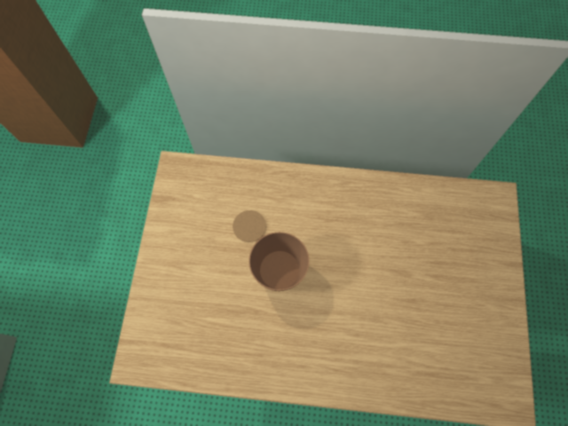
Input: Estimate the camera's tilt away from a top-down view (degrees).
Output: 21
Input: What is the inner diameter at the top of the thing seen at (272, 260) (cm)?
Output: 13.8
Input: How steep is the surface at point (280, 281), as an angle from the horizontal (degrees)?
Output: 0
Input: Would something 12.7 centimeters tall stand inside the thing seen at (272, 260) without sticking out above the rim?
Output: No.
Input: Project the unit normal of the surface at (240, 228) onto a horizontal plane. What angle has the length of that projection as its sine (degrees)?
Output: 0
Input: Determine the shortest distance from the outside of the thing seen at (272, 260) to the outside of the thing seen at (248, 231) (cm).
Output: 4.5
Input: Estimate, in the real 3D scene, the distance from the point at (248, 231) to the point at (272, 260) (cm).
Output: 10.3
